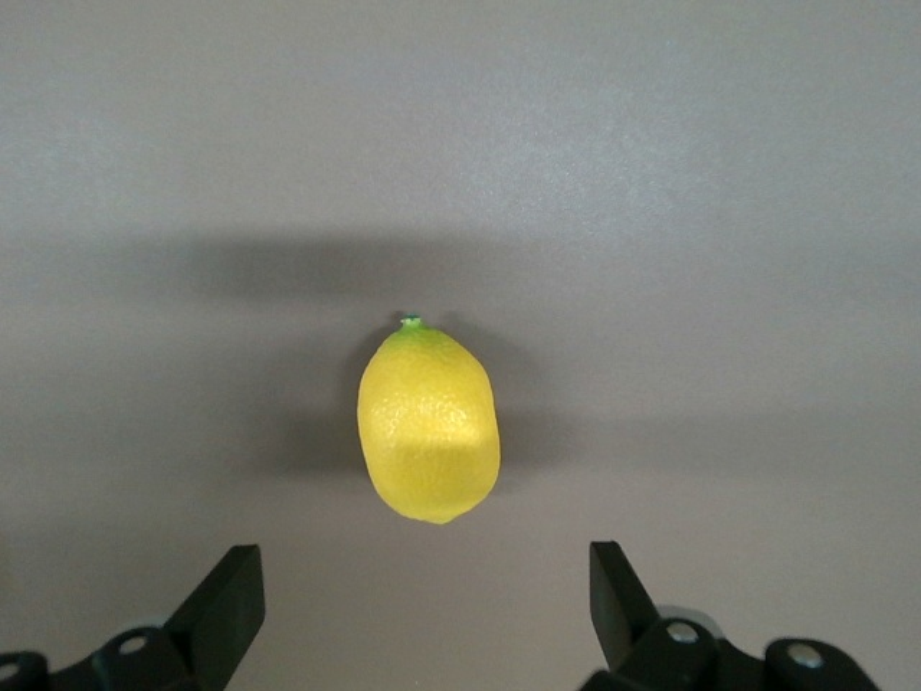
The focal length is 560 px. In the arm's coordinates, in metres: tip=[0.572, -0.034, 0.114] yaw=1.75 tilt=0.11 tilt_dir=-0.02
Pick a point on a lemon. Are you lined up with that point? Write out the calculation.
Lemon: pixel (426, 409)
Going straight down, the gripper lands at: (438, 465)
Error right in the image ≈ -0.004 m
Error up in the image ≈ 0.022 m
Image right, in the arm's axes = (cos(yaw), sin(yaw)) = (cos(1.75), sin(1.75)) = (-0.178, 0.984)
Image up, in the arm's axes = (-sin(yaw), cos(yaw)) = (-0.984, -0.178)
Move = error right × image right + error up × image up = -0.004 × (-0.178, 0.984) + 0.022 × (-0.984, -0.178) = (-0.021, -0.008) m
New position = tip + move = (0.572, -0.034) + (-0.021, -0.008) = (0.551, -0.042) m
Distance to move = √((-0.021)² + (-0.008)²) = 0.022 m
Lined up (within 0.02 m)? 0.022 ≥ 0.02, so no
